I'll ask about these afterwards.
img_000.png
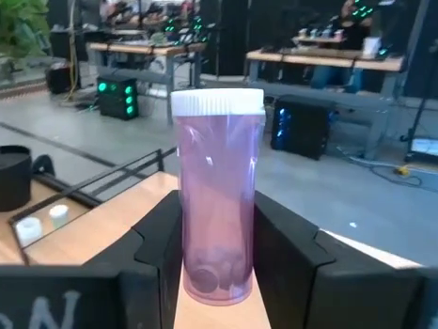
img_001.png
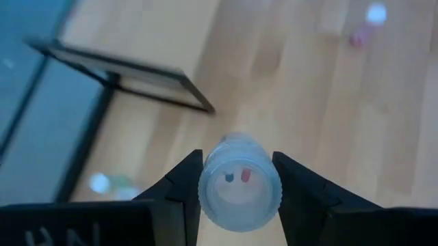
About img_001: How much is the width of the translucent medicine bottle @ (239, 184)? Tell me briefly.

The physical width of the translucent medicine bottle @ (239, 184) comes out to 35 millimeters.

